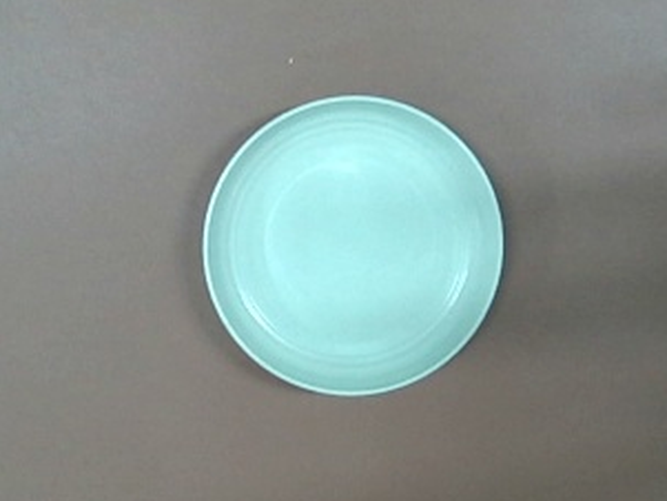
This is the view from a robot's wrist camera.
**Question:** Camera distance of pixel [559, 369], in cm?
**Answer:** 56.3 centimeters

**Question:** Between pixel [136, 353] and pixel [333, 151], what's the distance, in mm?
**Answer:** 184 millimeters

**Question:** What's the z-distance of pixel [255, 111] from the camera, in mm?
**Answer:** 542 millimeters

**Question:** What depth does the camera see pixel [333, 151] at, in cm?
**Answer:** 54.1 centimeters

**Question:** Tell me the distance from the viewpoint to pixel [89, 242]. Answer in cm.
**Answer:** 55.0 centimeters

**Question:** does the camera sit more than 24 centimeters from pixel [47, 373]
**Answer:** yes

